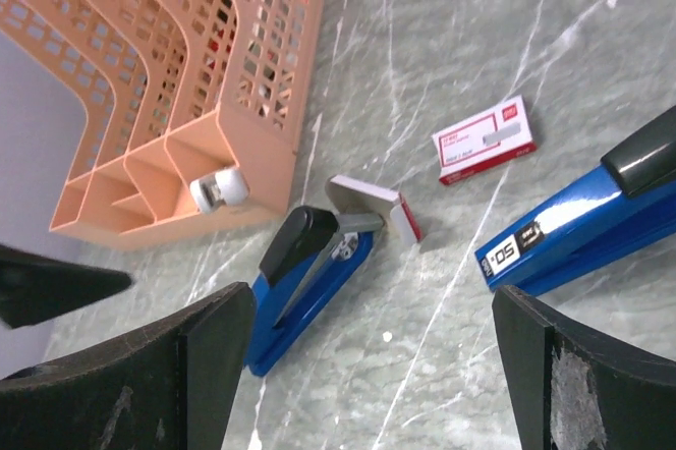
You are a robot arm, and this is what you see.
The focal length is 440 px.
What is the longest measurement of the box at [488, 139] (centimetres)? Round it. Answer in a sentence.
I'd guess 6 centimeters.

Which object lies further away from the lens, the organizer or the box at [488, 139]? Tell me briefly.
The organizer, by depth.

